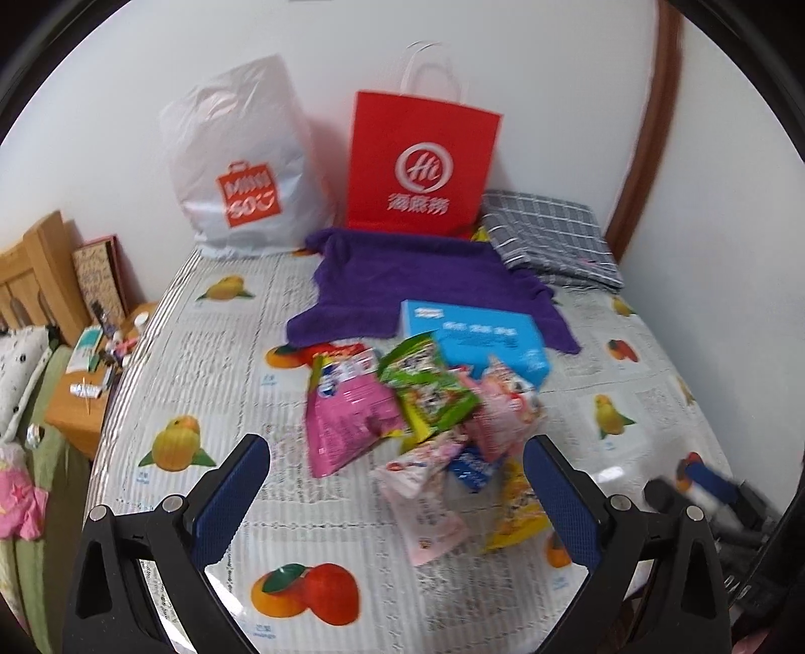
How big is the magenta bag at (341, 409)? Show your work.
Actual size ≈ 8.1 cm
Edges: (321, 365), (362, 454)
Apparent size = sqrt((362 - 321)^2 + (454 - 365)^2) = 98 px
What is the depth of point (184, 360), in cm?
29.8
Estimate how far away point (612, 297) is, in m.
0.548
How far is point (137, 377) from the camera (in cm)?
26.8
